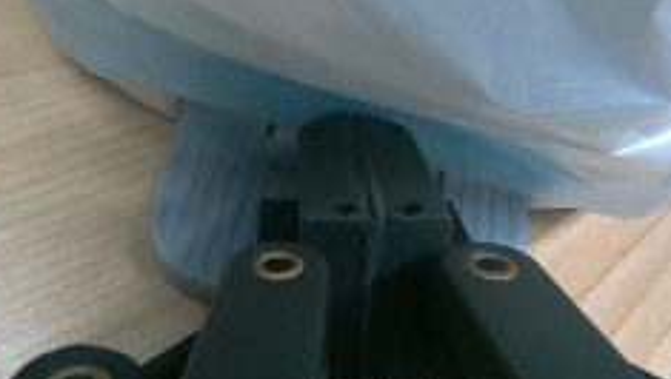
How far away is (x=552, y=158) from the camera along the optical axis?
0.105 m

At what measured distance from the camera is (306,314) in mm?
63

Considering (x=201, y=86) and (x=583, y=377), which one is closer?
(x=583, y=377)

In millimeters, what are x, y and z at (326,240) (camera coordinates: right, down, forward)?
(-1, 6, 77)

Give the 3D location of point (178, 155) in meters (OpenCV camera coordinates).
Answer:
(-0.026, -0.006, 0.101)

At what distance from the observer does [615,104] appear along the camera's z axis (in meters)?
0.086

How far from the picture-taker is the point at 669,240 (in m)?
0.140

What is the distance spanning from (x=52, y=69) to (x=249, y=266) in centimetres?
8.9

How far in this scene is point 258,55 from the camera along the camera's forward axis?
8.2cm

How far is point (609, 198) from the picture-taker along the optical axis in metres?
0.103

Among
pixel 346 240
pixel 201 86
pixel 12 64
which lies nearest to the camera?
pixel 346 240

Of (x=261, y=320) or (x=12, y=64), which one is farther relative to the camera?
(x=12, y=64)

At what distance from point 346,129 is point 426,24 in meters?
0.025

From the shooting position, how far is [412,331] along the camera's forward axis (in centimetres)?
8.1

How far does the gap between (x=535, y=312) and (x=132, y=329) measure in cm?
7.1

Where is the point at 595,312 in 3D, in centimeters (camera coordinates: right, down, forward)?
(5.1, 2.4, 12.8)

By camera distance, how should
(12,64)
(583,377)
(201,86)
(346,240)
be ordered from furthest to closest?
(12,64) → (201,86) → (346,240) → (583,377)

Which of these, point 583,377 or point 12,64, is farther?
point 12,64

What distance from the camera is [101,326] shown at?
10.7cm

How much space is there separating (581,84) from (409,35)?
0.025m

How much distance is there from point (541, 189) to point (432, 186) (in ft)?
0.100

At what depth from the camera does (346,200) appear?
0.080 metres

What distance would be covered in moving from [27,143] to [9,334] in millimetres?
40
